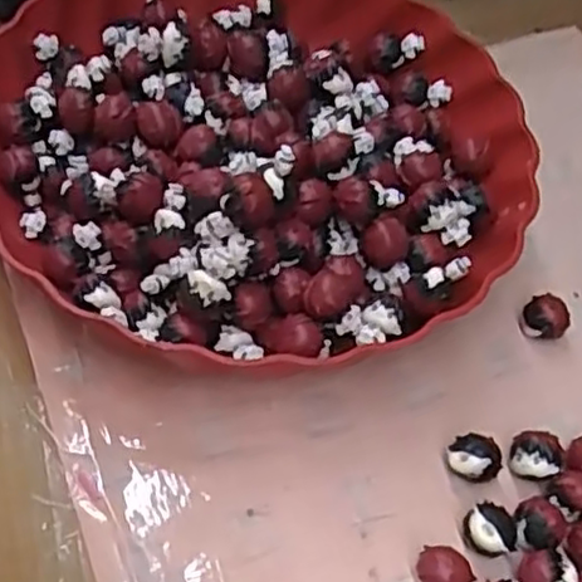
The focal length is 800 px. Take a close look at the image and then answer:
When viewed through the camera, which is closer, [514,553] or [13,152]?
[514,553]

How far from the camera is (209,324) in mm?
311

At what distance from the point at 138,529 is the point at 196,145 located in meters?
0.161

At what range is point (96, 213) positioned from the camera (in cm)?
34.1

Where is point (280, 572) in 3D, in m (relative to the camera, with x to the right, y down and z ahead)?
(-0.004, 0.104, 0.285)

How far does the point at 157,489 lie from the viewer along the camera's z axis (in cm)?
29.8

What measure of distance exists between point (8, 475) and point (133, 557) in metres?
0.058

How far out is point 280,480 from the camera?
30.7 cm

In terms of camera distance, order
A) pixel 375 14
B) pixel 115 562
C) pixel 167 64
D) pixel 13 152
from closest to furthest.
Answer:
pixel 115 562
pixel 13 152
pixel 167 64
pixel 375 14

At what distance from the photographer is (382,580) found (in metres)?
0.290

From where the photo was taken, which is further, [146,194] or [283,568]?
[146,194]

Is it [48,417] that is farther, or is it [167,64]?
[167,64]

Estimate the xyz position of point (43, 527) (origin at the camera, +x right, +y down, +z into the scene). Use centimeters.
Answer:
(-9.2, 8.8, 28.3)

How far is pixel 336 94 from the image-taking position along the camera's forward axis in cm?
38.0

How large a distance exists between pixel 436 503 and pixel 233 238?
5.15 inches

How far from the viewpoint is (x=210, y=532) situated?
0.291 meters

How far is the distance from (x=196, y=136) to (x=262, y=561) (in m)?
0.177

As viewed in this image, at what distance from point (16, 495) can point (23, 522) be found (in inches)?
0.42

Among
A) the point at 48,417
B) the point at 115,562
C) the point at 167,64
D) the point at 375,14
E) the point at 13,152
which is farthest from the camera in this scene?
the point at 375,14

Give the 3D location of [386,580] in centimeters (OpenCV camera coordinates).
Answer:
(3.6, 10.8, 29.1)

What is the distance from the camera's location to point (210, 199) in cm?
30.9

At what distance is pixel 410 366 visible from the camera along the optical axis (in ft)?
1.134

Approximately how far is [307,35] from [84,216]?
0.581ft
